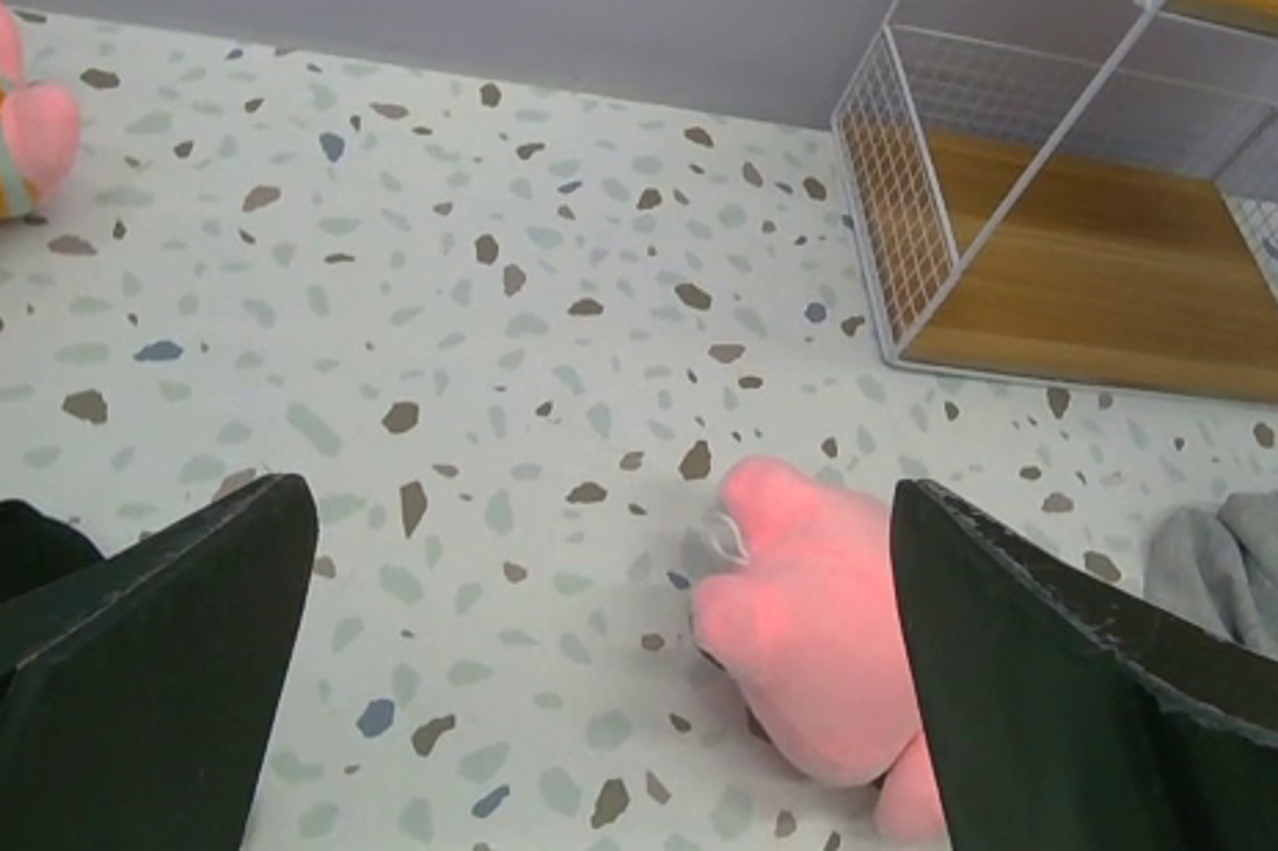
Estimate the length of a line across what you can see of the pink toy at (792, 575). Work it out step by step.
True size ≈ 12.3 cm
Opposite edges: (772, 462), (829, 782)
Size in pixels = √((829 - 772)² + (782 - 462)²) = 325 px
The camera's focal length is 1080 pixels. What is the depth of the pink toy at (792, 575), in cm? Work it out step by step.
Distance = focal length × true size / size in pixels = 1080 × 12.3 / 325 = 40.9 cm
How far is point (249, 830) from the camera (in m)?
0.373
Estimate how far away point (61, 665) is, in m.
0.084
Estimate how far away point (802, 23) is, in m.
0.648
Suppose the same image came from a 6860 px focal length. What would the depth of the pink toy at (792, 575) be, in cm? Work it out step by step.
Distance = focal length × true size / size in pixels = 6860 × 12.3 / 325 = 259.6 cm
